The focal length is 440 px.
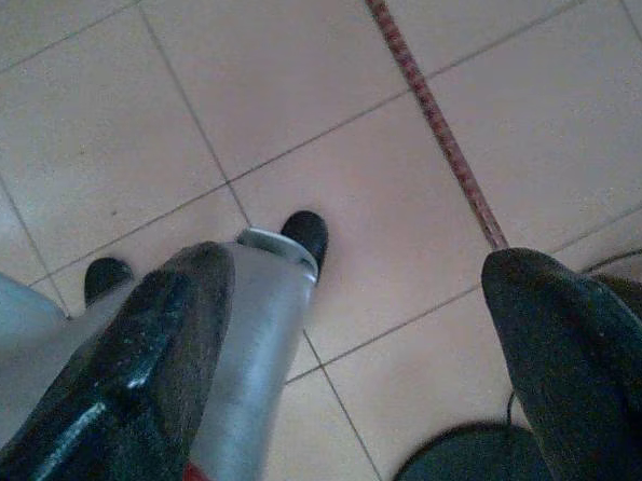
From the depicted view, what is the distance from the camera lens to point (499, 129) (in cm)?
62.5

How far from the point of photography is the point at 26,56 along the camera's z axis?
2.037ft

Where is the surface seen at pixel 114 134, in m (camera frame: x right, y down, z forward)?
(-0.294, -0.152, 0.620)

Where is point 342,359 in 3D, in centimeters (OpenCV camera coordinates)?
(3.2, 17.7, 65.1)

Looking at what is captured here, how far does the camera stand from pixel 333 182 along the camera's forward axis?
2.073ft

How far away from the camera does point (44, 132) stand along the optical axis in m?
0.621

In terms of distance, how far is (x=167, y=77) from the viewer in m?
0.618

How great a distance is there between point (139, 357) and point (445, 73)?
2.111 ft

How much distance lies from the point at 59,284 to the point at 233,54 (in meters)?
0.424

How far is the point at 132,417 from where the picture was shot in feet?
0.190

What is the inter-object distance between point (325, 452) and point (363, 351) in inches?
6.53

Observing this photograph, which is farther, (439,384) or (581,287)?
(439,384)

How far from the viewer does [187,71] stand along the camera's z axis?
0.616 metres

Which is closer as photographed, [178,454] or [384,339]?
[178,454]

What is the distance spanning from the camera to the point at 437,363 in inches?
25.48

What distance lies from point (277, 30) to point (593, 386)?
641 mm

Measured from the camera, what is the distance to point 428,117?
62.8 cm

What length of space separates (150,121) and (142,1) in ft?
0.557

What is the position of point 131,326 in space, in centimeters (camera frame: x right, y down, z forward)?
(-2.8, 1.3, 6.5)

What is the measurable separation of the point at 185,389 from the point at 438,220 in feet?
1.967

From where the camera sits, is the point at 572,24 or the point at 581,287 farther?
the point at 572,24
